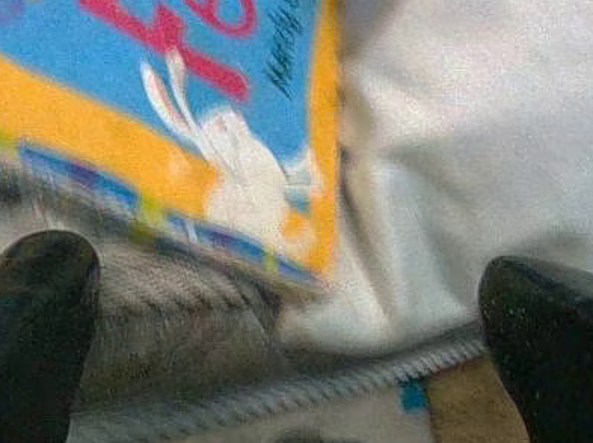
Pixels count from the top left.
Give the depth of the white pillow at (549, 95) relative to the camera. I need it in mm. The camera is 130 mm from the white pillow at (549, 95).
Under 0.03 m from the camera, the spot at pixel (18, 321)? nope
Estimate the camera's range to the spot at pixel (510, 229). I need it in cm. Close to 14 cm.
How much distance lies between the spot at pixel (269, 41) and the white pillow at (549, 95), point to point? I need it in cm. 7 cm or so.
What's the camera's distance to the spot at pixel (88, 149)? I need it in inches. Maybe 4 in.
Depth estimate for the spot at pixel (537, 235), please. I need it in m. Looks like 0.14 m.
